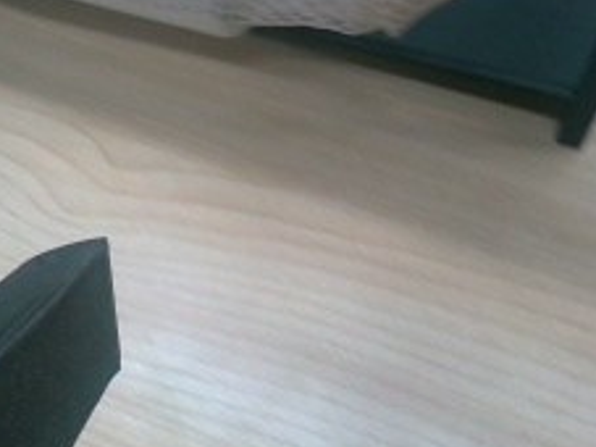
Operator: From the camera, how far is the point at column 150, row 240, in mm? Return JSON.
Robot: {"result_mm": 197}
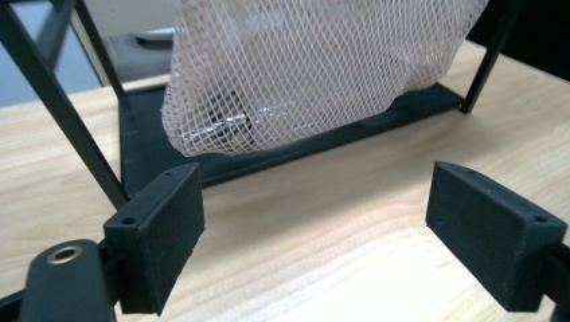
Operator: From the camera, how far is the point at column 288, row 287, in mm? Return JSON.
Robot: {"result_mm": 206}
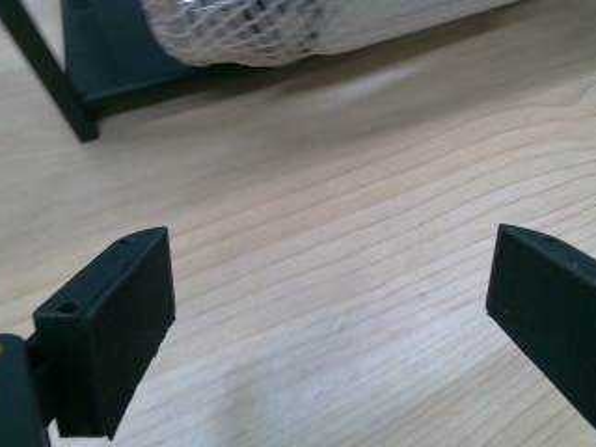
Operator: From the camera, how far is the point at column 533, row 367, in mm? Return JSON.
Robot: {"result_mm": 135}
